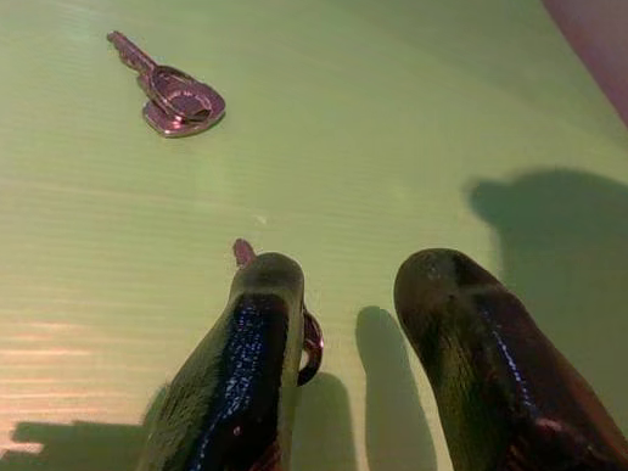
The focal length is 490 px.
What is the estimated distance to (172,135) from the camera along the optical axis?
175 mm

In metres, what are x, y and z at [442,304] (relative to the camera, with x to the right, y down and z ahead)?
(0.021, 0.012, 0.082)

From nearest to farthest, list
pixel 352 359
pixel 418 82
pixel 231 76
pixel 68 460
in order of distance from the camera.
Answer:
pixel 68 460 < pixel 352 359 < pixel 231 76 < pixel 418 82

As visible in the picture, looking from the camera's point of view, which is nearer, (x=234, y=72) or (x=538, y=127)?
(x=234, y=72)

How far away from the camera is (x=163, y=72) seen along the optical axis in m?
0.189

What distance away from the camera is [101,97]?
0.581 ft

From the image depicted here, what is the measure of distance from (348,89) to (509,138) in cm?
8.9

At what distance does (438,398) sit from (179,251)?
93 mm

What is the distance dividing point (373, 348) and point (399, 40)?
19.2cm

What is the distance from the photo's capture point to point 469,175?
222mm

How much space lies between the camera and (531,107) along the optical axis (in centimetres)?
28.2

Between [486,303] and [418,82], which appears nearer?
[486,303]

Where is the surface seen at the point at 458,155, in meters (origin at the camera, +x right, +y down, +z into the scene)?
(0.066, -0.037, 0.228)

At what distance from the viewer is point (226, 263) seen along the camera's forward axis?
152 mm

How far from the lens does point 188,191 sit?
16.4cm

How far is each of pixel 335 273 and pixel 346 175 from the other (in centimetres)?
4.9

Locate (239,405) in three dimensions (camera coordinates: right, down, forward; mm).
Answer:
(-9, 21, 61)

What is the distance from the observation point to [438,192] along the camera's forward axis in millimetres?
208

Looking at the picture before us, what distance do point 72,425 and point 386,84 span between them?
0.198 metres

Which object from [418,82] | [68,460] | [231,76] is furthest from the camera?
[418,82]

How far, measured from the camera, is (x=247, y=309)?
7.5 cm

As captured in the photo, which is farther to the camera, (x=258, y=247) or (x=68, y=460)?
(x=258, y=247)
